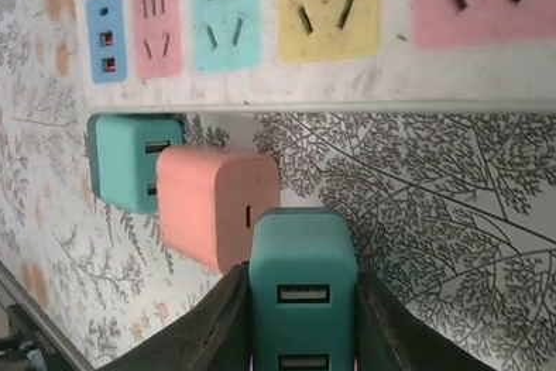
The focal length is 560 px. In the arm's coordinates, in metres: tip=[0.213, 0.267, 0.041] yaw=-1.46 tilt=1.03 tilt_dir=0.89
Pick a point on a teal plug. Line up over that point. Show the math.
Teal plug: at (302, 303)
Going straight down, the gripper lands at: (379, 261)
Error right in the image: about 0.013 m (measured in the arm's xy plane; from this camera angle, the point appears left of the landing spot)
Error up in the image: about 0.001 m
Image right, in the arm's axes = (cos(yaw), sin(yaw)) = (cos(-1.46), sin(-1.46)) = (0.111, -0.994)
Image up, in the arm's axes = (-sin(yaw), cos(yaw)) = (0.994, 0.111)
Move = error right * image right + error up * image up = 0.013 * (0.111, -0.994) + 0.001 * (0.994, 0.111) = (0.002, -0.013) m
New position = tip + move = (0.213, 0.267) + (0.002, -0.013) = (0.215, 0.254) m
Distance to move = sqrt(0.002^2 + (-0.013)^2) = 0.013 m
Lined up already (within 0.02 m)? 0.013 < 0.02, so yes
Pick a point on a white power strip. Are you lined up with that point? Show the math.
White power strip: at (449, 44)
Going straight down, the gripper lands at: (379, 261)
Error right in the image: about 0.044 m
Error up in the image: about 0.059 m
Image right, in the arm's axes = (cos(yaw), sin(yaw)) = (cos(-1.46), sin(-1.46)) = (0.111, -0.994)
Image up, in the arm's axes = (-sin(yaw), cos(yaw)) = (0.994, 0.111)
Move = error right * image right + error up * image up = 0.044 * (0.111, -0.994) + 0.059 * (0.994, 0.111) = (0.064, -0.037) m
New position = tip + move = (0.213, 0.267) + (0.064, -0.037) = (0.277, 0.230) m
Distance to move = sqrt(0.064^2 + (-0.037)^2) = 0.074 m
Lined up (within 0.02 m)? 0.074 >= 0.02, so no
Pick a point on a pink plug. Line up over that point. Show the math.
Pink plug: at (218, 208)
Going straight down, the gripper lands at: (379, 261)
Error right in the image: about -0.047 m
Error up in the image: about 0.012 m
Image right, in the arm's axes = (cos(yaw), sin(yaw)) = (cos(-1.46), sin(-1.46)) = (0.111, -0.994)
Image up, in the arm's axes = (-sin(yaw), cos(yaw)) = (0.994, 0.111)
Move = error right * image right + error up * image up = -0.047 * (0.111, -0.994) + 0.012 * (0.994, 0.111) = (0.007, 0.048) m
New position = tip + move = (0.213, 0.267) + (0.007, 0.048) = (0.220, 0.315) m
Distance to move = sqrt(0.007^2 + 0.048^2) = 0.049 m
Lined up already (within 0.02 m)? 0.049 >= 0.02, so no
